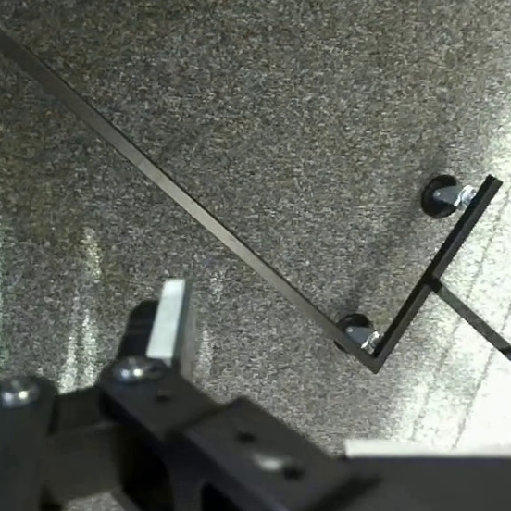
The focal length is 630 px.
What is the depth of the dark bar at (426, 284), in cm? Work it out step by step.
Real size ≈ 48.3 cm
Endpoints: (371, 369), (495, 178)
Size in the image = sqrt((495 - 371)^2 + (369 - 178)^2) = 228 px
Depth = focal length * real size / size in the image = 630 * 48.3 / 228 = 133.5 cm
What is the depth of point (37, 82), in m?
1.08
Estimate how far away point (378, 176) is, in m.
1.38
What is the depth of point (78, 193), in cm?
118.5
